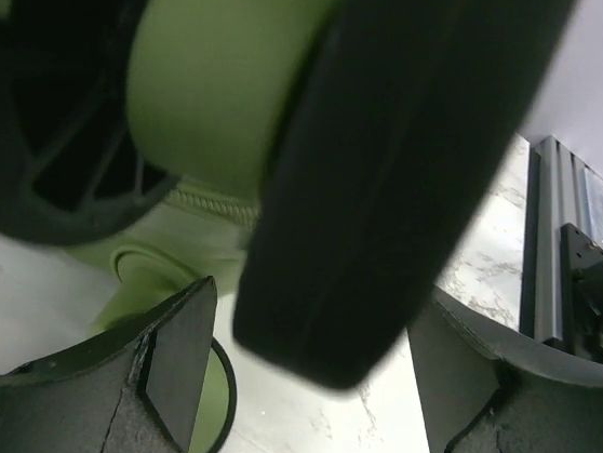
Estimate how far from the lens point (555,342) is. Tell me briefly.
Estimated at 13.6 in.
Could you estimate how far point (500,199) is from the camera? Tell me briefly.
17.4 in or so.
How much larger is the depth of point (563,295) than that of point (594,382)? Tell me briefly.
Estimated 12.8 in.
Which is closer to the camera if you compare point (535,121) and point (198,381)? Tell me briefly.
Looks like point (198,381).
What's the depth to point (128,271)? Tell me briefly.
Approximately 6.9 in.
